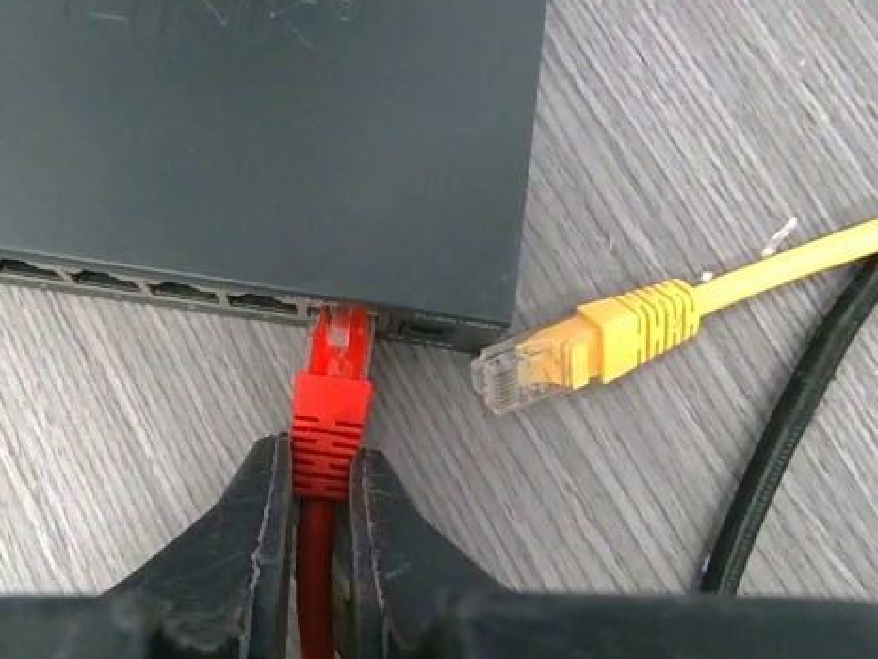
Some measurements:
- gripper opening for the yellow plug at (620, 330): 1.3 cm.
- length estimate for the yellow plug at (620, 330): 4.4 cm.
